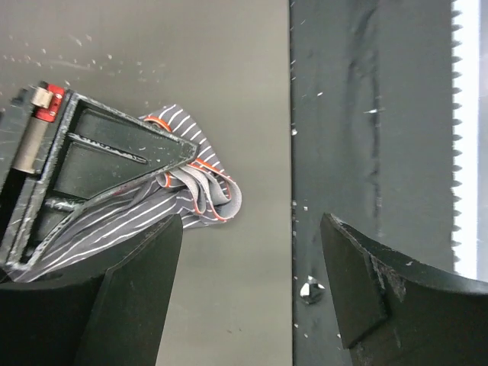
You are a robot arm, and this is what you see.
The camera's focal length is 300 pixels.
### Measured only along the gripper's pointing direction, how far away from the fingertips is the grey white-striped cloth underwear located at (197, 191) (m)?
0.053m.

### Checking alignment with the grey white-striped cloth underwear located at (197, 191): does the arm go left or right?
Left.

